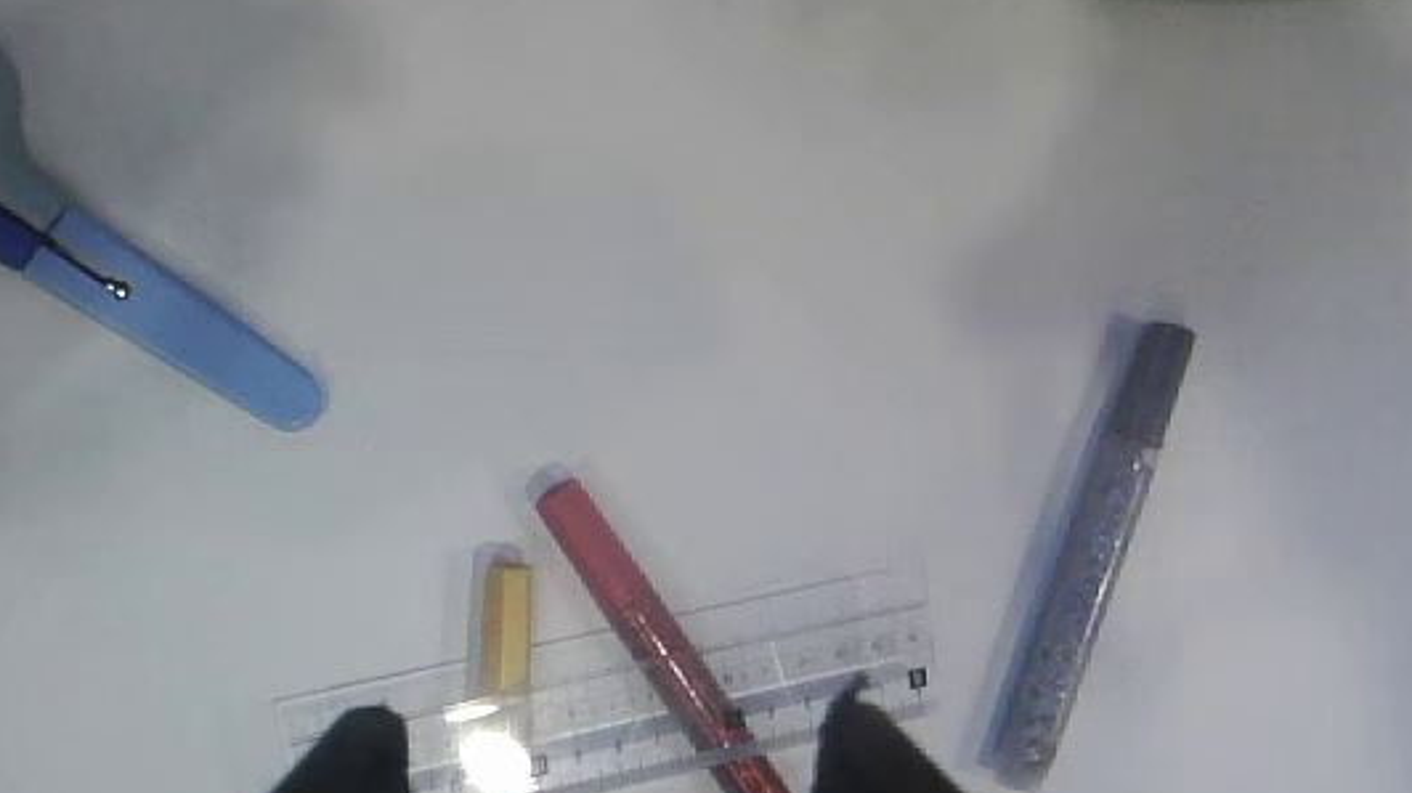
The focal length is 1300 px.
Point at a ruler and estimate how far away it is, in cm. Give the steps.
Position in the image: (593, 730)
Endpoints: (596, 635), (628, 783)
Apparent span = sqrt((628 - 596)^2 + (783 - 635)^2) = 151 px
Physical span: about 3.8 cm
Distance from the camera = focal length * physical span / apparent span = 1300 * 3.8 / 151 = 32.7 cm
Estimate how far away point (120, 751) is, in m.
0.303
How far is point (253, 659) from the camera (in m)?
0.309
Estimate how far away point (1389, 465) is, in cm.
37.8
